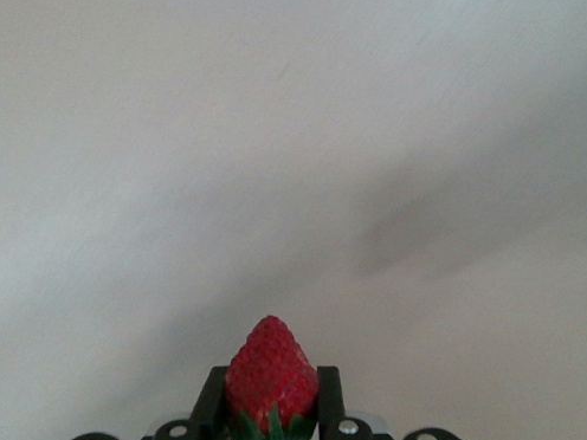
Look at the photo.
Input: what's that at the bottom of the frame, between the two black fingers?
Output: a red strawberry
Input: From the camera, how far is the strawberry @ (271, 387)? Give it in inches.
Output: 5.1 inches.
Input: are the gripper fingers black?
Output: Yes, both fingers are black.
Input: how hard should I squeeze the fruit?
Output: gently, it bruises easily
